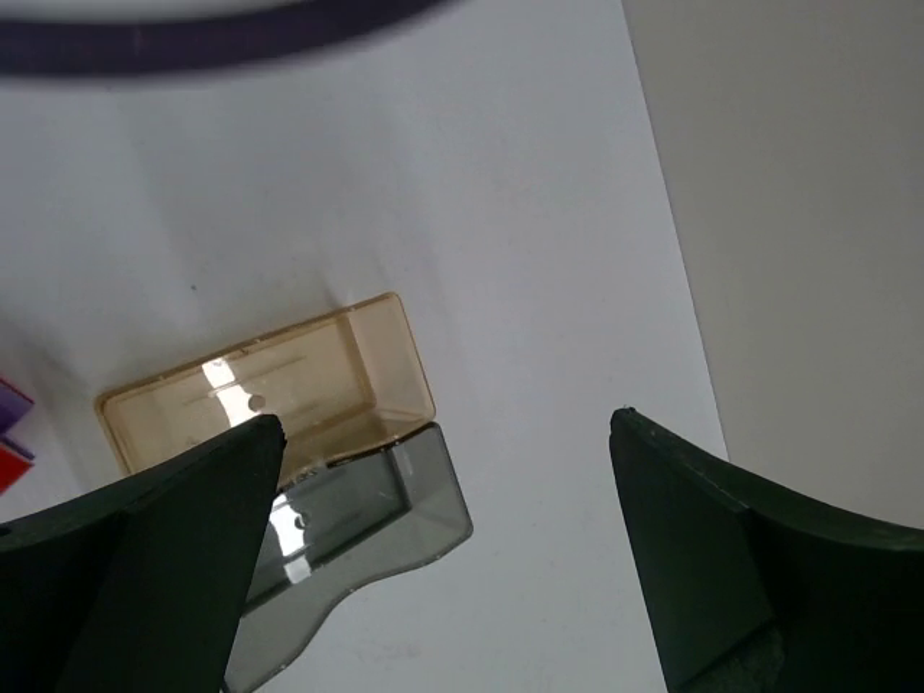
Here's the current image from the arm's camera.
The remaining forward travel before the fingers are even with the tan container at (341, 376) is 5.8 inches.
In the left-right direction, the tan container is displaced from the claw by 2.9 inches to the left.
